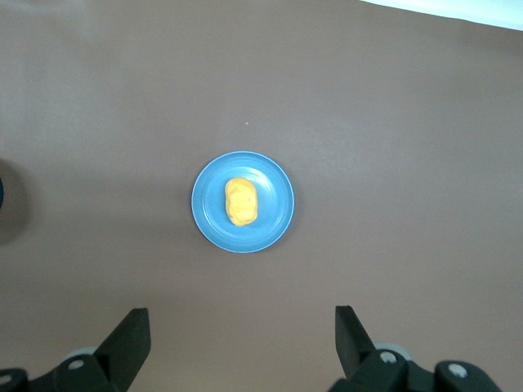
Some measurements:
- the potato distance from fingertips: 16.7 inches.
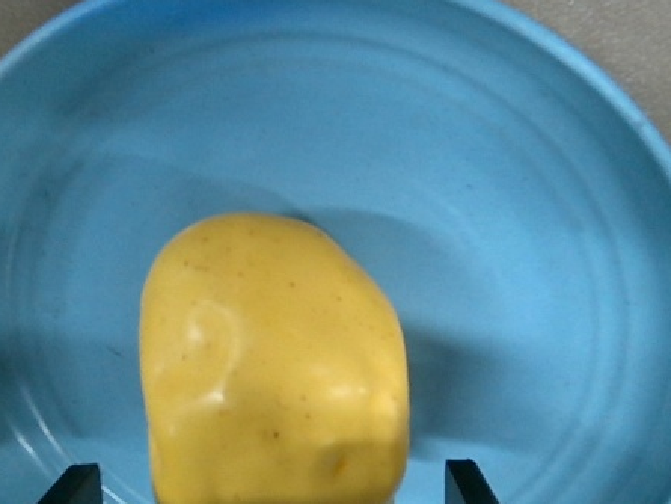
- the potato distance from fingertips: 2.2 inches.
